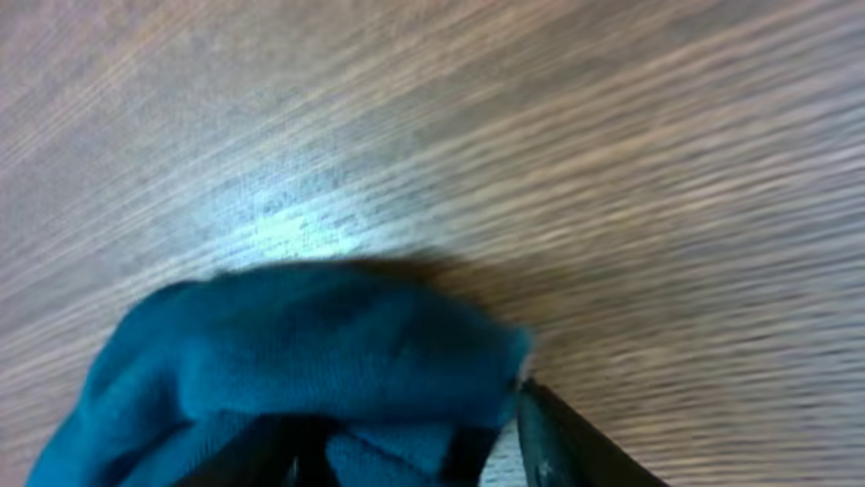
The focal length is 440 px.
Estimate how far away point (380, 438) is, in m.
0.083
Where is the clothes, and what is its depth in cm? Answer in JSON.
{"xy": [310, 353], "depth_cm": 8.4}
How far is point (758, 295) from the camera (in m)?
0.080
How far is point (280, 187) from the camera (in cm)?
11.6
